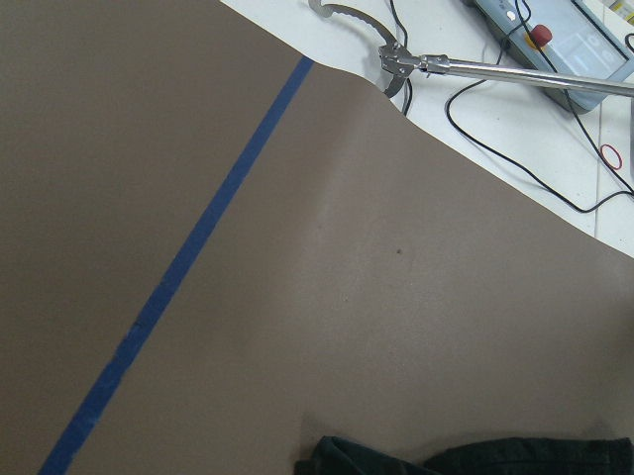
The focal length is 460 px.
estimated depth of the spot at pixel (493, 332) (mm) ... 320
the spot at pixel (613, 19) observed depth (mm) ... 848
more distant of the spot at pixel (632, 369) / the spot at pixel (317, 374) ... spot at pixel (632, 369)
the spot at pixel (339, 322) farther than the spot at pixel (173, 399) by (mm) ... 51
